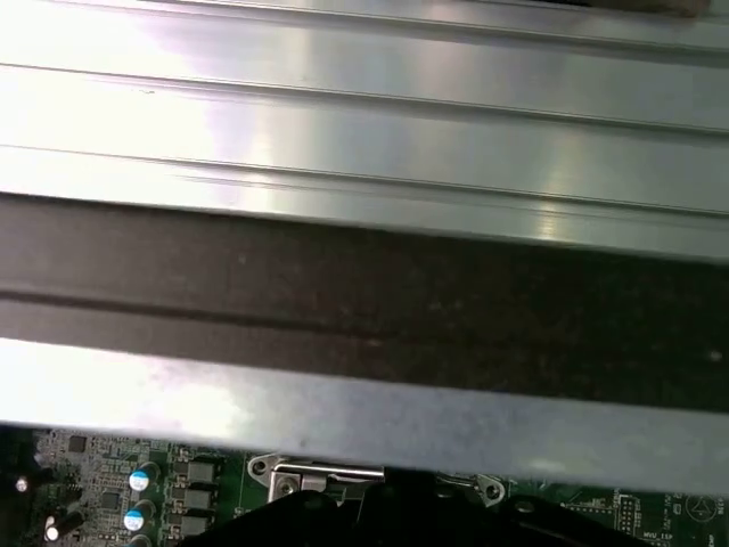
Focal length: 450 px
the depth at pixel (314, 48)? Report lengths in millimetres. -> That's 219 mm.
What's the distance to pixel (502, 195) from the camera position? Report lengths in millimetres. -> Pixel (502, 195) sits about 219 mm away.
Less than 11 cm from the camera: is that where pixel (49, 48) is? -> no
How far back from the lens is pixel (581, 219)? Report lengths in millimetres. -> It's roughly 218 mm from the lens.
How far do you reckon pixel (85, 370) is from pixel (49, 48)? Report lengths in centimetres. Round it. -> Roughly 26 cm.
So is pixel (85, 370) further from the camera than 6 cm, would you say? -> no
